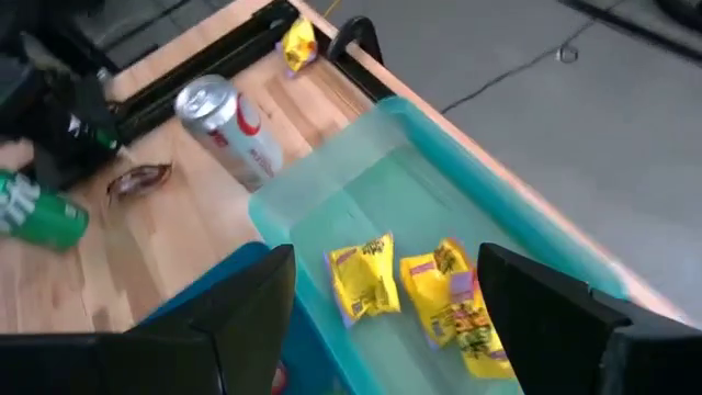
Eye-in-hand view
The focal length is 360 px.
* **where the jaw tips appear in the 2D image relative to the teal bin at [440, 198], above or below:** below
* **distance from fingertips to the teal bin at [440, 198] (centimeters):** 26.2
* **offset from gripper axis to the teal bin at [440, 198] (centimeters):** right 7.2 and down 7.1
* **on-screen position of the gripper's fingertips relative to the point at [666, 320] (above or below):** above
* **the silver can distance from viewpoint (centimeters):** 33.6
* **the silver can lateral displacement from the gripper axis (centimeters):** left 13.6
